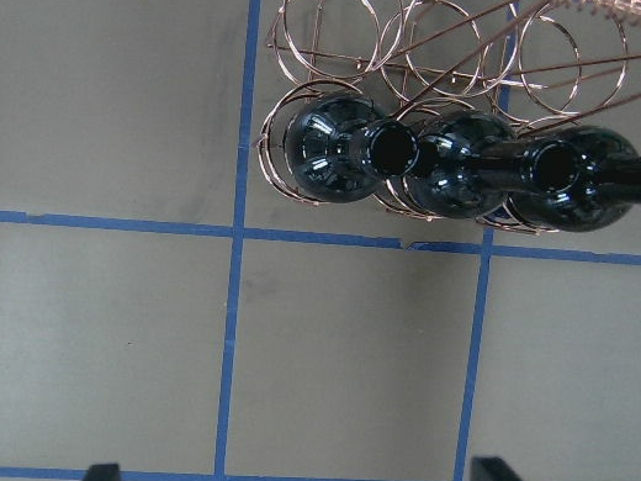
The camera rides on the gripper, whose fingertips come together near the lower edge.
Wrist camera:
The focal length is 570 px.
the bottle near <343, 144> side relative to gripper (left/right) = right
the bottle near <343, 144> vertical offset from gripper line, end-effector frame (centimeters; count down as positive) = -10.5
fingers to the bottle near <343, 144> forward along the approach axis (centimeters) = 18.3
